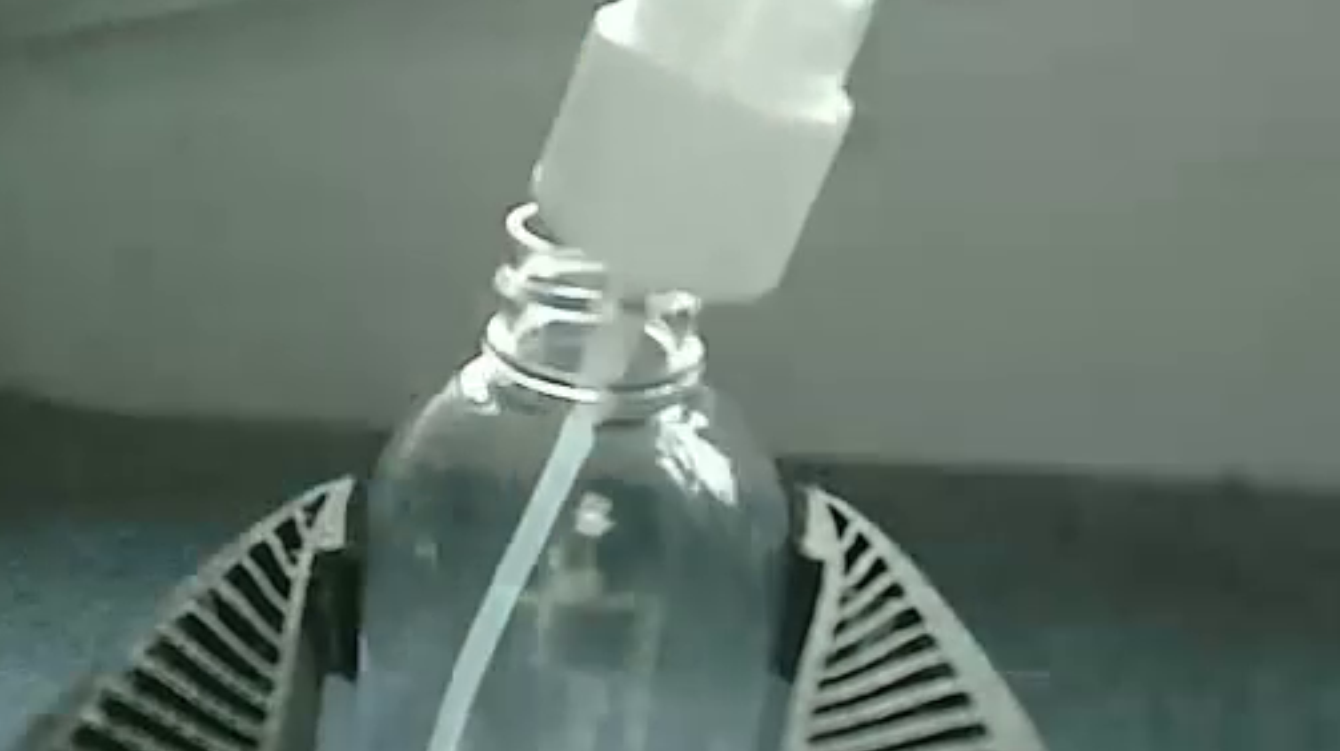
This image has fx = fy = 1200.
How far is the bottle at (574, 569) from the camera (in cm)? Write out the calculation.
Real span ~ 3.8 cm
Edges: (367, 563), (777, 576)
Span in the image = sqrt((777 - 367)**2 + (576 - 563)**2) = 410 px
Distance from the camera = focal length * real span / span in the image = 1200 * 3.8 / 410 = 11.1 cm
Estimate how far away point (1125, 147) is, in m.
0.405
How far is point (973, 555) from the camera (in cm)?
41.4
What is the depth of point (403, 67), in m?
0.539
